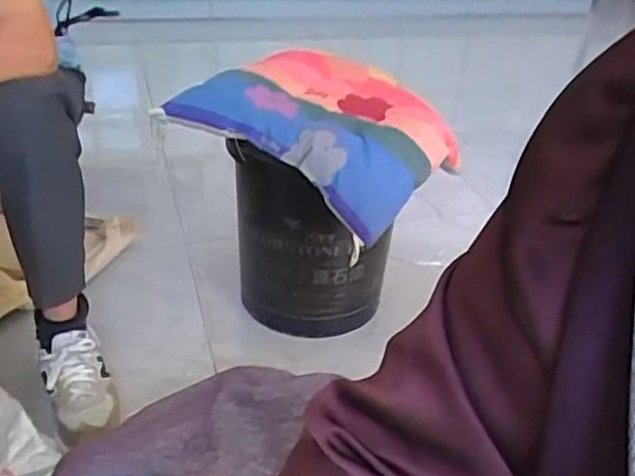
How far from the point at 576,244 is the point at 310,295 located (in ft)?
3.26

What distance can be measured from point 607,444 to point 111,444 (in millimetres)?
687

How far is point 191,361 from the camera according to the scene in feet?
3.94

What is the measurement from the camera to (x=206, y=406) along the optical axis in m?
0.81

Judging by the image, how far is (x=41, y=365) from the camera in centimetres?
105.6

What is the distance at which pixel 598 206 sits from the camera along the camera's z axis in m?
0.23

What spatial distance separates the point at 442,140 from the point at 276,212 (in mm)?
314

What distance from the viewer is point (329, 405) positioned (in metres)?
0.35

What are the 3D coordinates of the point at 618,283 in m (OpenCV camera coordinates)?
(0.109, 0.017, 0.233)

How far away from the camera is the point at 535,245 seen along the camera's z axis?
0.24 meters

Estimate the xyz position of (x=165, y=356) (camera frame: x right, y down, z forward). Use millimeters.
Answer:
(-282, 219, 1197)

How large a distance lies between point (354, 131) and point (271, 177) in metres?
0.16

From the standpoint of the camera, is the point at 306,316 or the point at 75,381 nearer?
the point at 75,381

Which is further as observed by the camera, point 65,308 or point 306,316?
point 306,316

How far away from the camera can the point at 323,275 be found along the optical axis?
3.914 ft

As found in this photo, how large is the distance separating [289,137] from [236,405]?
0.46 meters

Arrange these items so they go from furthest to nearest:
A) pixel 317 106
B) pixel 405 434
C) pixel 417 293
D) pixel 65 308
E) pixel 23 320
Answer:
pixel 417 293, pixel 23 320, pixel 317 106, pixel 65 308, pixel 405 434

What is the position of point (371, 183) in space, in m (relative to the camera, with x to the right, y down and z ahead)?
(0.085, -0.085, 1.020)

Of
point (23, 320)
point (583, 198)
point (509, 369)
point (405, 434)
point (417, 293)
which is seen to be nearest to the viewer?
point (583, 198)

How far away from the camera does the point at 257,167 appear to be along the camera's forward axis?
1.09 meters

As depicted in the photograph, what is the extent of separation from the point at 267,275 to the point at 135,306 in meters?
0.40

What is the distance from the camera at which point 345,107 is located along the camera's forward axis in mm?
1161

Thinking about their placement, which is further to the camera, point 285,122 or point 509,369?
point 285,122
